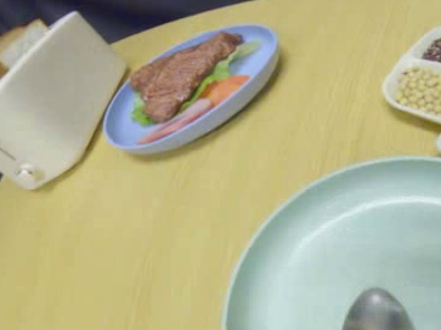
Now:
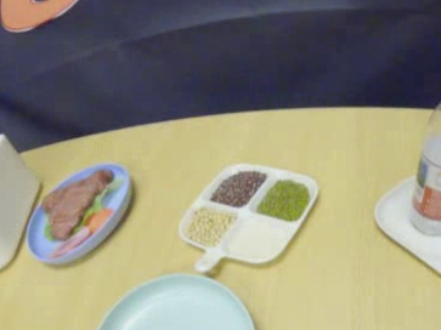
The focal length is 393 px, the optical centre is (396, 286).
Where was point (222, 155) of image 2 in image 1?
[416, 17]
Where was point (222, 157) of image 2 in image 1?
[417, 18]
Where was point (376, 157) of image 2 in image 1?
out of view
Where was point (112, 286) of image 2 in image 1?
[259, 180]
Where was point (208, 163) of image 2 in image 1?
[397, 25]
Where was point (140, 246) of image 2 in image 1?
[308, 120]
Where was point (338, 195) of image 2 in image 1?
out of view
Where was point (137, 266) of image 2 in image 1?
[308, 147]
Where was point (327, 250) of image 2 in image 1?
out of view
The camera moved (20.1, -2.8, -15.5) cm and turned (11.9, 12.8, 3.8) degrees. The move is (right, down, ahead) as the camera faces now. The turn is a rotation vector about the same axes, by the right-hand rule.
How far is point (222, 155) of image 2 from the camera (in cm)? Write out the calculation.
In image 1: (416, 17)
Lens distortion: too large to triangulate
Estimated depth: about 56.1 cm
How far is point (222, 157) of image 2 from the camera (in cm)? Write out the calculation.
In image 1: (417, 18)
Lens distortion: too large to triangulate
Estimated depth: about 56.0 cm
